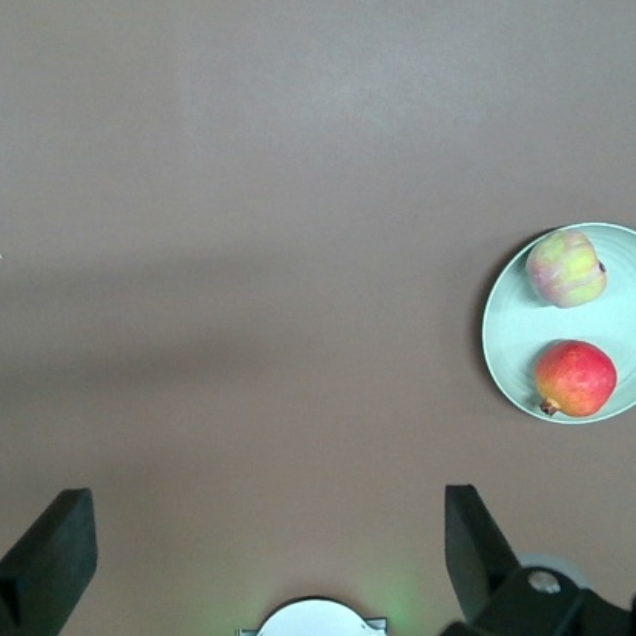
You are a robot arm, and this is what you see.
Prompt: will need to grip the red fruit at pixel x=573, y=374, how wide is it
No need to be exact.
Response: ~8 cm

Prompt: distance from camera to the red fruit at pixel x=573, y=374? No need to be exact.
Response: ~60 cm

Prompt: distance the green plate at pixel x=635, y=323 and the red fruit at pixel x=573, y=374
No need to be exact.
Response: ~12 cm

